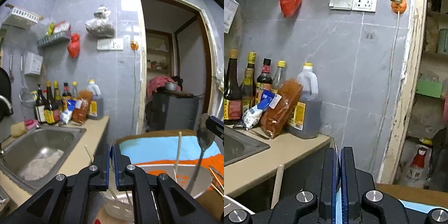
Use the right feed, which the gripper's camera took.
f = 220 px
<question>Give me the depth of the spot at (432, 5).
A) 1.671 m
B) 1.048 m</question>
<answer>A</answer>
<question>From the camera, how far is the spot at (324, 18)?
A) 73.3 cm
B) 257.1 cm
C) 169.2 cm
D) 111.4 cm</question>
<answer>A</answer>
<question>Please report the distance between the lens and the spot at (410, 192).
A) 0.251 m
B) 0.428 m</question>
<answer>B</answer>
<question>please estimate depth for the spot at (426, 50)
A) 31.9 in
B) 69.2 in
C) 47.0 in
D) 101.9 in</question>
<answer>B</answer>
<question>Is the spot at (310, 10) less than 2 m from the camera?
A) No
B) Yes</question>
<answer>B</answer>
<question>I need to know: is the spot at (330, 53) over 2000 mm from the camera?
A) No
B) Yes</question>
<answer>A</answer>
